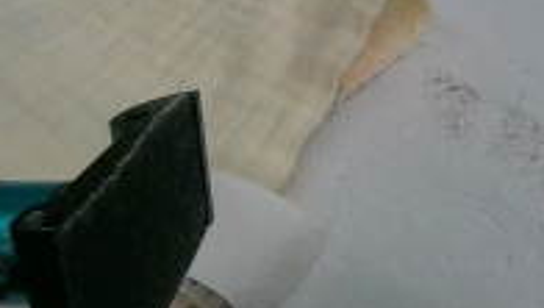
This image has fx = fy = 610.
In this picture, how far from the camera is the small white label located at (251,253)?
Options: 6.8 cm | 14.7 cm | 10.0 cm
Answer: 14.7 cm
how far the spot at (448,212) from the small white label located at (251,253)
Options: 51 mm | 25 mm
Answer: 51 mm
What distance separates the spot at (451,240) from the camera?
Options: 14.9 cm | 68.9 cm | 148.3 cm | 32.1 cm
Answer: 14.9 cm
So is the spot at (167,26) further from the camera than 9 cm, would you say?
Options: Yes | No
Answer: Yes
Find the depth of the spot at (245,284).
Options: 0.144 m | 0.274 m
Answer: 0.144 m
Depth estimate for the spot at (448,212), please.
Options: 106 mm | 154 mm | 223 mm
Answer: 154 mm
